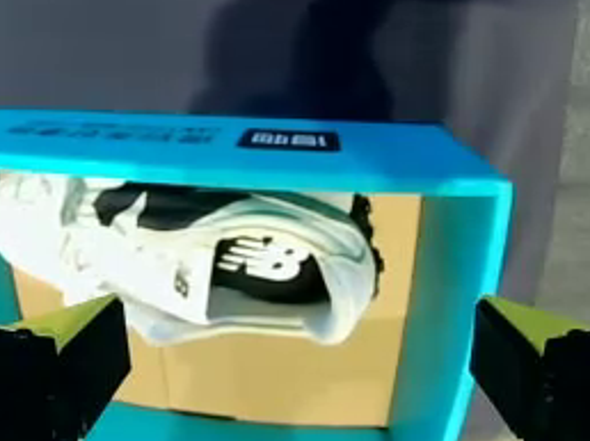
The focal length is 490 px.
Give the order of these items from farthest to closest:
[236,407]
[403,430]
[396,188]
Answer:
[236,407] → [403,430] → [396,188]

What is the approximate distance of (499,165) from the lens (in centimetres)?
34.7

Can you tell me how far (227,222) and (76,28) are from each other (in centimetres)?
19.7

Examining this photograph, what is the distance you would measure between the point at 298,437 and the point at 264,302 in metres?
0.193

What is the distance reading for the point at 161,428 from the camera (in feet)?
1.387

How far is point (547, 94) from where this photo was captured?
32.6cm

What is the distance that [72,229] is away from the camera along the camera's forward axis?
0.936ft

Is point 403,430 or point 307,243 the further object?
point 403,430

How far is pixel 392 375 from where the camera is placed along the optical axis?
1.371 ft

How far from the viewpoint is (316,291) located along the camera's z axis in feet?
1.054

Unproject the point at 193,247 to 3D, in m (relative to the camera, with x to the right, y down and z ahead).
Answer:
(-0.056, 0.016, 0.266)

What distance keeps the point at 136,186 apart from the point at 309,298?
0.439 feet

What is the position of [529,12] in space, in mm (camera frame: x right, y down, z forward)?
(175, -147, 304)

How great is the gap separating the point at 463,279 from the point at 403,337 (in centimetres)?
15.6

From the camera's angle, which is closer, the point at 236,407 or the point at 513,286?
the point at 513,286

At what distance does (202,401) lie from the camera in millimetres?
436

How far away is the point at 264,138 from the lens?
275 millimetres

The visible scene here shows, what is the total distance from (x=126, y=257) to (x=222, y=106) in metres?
0.131

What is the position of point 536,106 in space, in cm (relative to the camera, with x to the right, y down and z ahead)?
(18.4, -8.0, 32.9)

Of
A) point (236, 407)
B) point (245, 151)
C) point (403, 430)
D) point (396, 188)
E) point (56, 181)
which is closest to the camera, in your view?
point (396, 188)

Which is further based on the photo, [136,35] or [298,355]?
[298,355]

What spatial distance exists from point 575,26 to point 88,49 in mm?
377

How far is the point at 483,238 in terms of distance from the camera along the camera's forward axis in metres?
0.227
